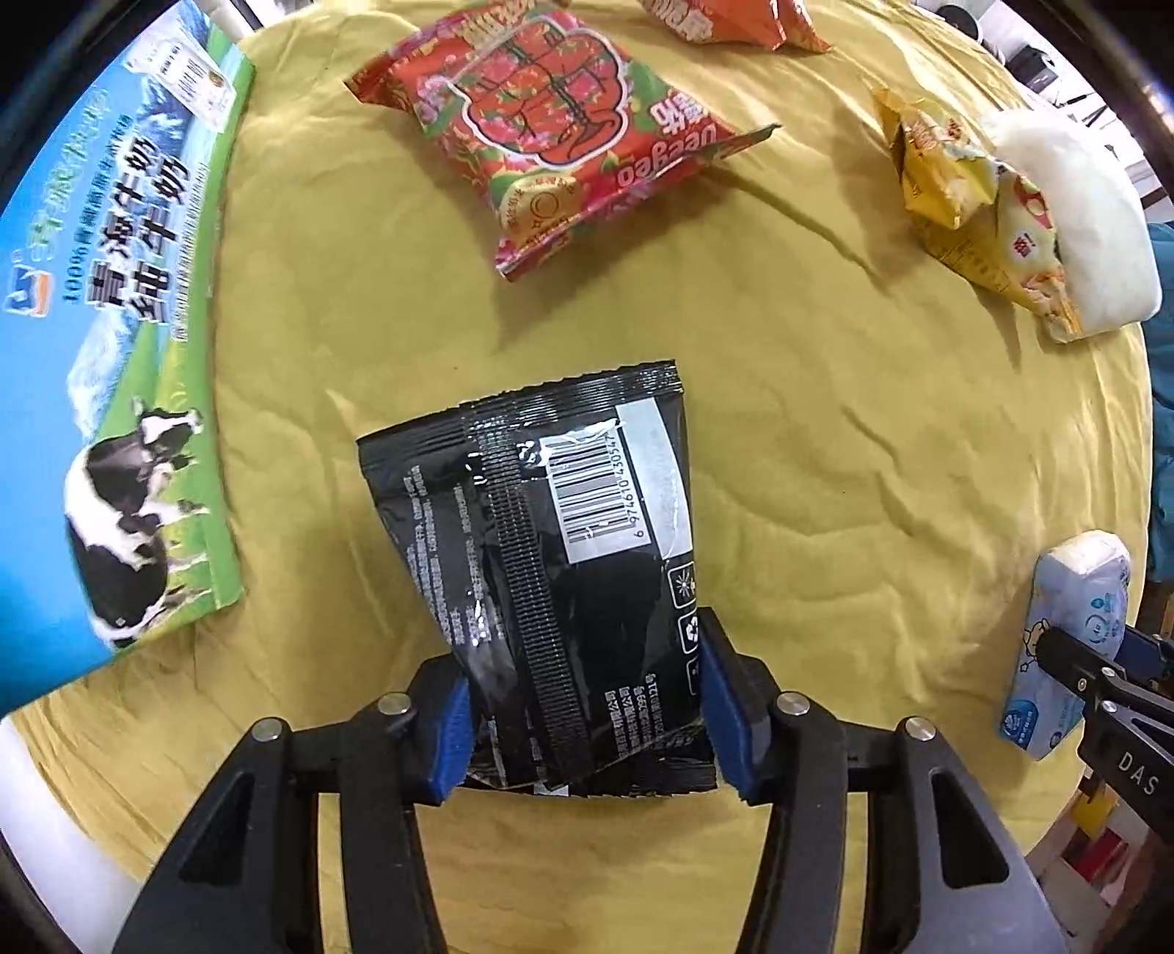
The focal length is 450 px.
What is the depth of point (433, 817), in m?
0.12
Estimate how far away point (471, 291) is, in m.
0.11
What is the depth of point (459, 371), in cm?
11.1
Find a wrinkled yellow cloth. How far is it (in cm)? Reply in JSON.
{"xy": [807, 456], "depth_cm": 11.2}
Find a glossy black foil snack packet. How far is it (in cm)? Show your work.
Position in the image: (557, 557)
Edges: (425, 601), (694, 576)
Apparent size = sqrt((694 - 425)^2 + (601 - 576)^2) = 270 px
True size: about 5.3 cm
Depth = focal length * true size / apparent size = 450 * 5.3 / 270 = 8.8 cm
